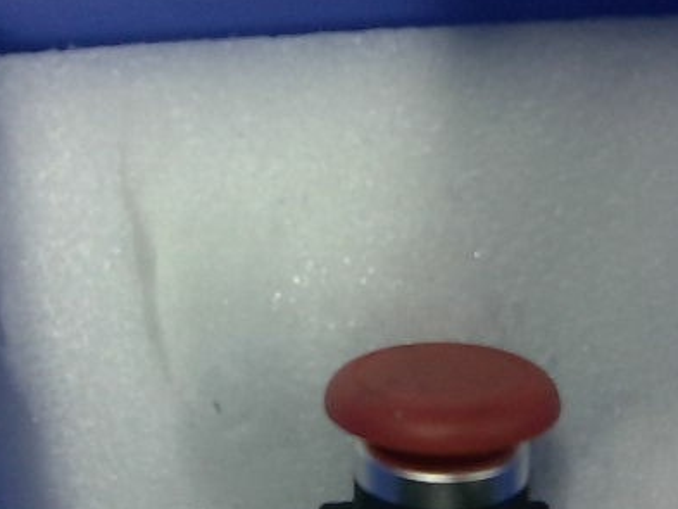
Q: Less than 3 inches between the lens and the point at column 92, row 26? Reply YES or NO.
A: NO
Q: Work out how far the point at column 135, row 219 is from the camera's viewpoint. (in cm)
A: Approx. 17.6 centimetres
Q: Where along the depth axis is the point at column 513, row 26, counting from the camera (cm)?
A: Approx. 16.5 centimetres
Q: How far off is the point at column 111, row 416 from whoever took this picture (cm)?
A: Approx. 18.4 centimetres
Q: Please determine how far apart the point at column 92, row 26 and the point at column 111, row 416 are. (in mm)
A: Approx. 85 millimetres
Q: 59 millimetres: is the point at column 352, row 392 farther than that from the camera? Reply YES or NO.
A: YES
